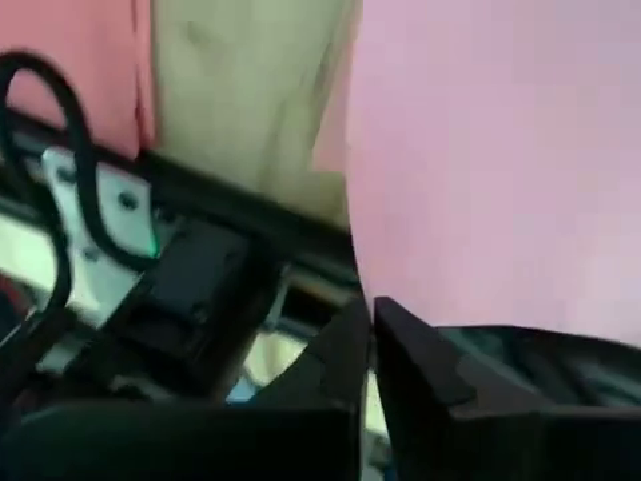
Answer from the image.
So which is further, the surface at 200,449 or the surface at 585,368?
surface at 585,368
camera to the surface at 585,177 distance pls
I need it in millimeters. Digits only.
143
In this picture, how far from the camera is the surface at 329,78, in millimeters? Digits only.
145
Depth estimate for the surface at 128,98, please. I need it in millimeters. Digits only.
177
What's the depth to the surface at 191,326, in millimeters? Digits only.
154
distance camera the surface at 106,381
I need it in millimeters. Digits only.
143
